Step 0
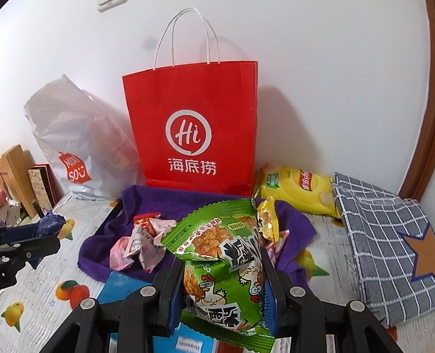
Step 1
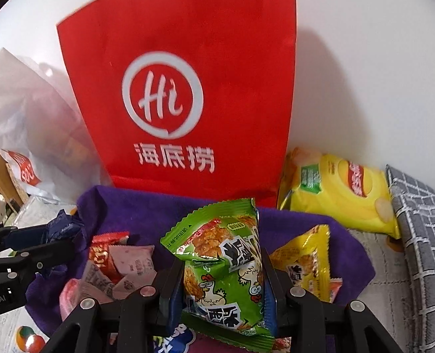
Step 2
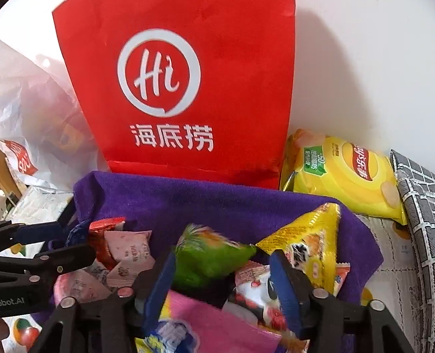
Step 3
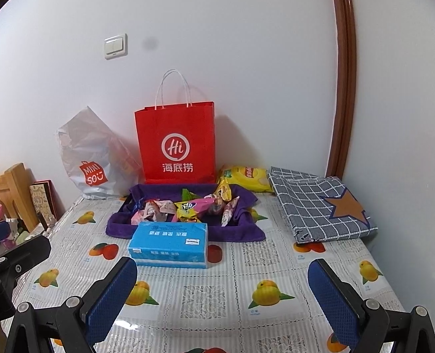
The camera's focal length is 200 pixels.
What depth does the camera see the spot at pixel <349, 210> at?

0.502 metres

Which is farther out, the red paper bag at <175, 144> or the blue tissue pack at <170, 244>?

the red paper bag

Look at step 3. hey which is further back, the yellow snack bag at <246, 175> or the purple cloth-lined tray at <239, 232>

the yellow snack bag

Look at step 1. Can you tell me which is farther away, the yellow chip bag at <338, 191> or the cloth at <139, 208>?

the cloth

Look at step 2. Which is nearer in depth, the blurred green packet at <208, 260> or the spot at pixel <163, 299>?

the spot at pixel <163, 299>

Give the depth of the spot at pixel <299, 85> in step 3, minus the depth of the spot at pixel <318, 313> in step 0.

0.565 metres

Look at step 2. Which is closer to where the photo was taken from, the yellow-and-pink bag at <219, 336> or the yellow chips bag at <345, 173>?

the yellow-and-pink bag

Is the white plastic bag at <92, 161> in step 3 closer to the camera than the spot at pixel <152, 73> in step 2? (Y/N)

N

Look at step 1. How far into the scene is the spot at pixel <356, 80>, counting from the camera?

0.213 metres

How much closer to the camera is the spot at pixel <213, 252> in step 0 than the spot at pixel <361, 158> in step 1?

0.195 metres

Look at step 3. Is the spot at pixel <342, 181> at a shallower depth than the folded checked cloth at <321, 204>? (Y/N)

N

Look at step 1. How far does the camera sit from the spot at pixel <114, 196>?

0.257 metres

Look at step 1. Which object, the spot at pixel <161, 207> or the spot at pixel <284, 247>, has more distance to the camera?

the spot at pixel <161, 207>

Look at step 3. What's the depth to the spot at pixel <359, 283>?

0.301 metres

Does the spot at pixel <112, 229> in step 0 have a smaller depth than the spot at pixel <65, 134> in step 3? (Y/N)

Y

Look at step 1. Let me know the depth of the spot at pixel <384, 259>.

0.177 metres

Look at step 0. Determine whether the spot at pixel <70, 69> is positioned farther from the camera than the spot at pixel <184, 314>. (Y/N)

Y

